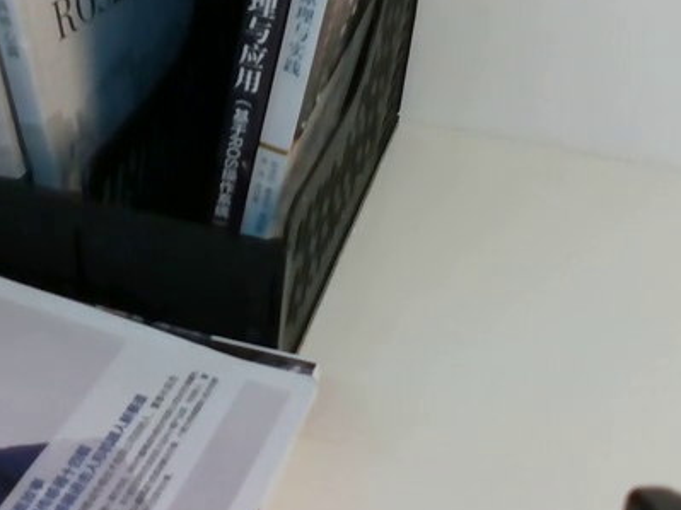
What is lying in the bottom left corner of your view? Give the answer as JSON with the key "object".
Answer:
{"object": "magazine"}
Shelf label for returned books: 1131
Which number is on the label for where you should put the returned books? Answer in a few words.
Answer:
Number 1131
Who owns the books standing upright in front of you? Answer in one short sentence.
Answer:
I can't tell who owns them from this photo.
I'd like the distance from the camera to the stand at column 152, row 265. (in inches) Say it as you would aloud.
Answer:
Sixteen inches
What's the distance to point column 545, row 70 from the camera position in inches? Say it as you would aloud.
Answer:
Twenty-four inches
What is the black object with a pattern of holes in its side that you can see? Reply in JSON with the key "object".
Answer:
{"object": "book holder"}
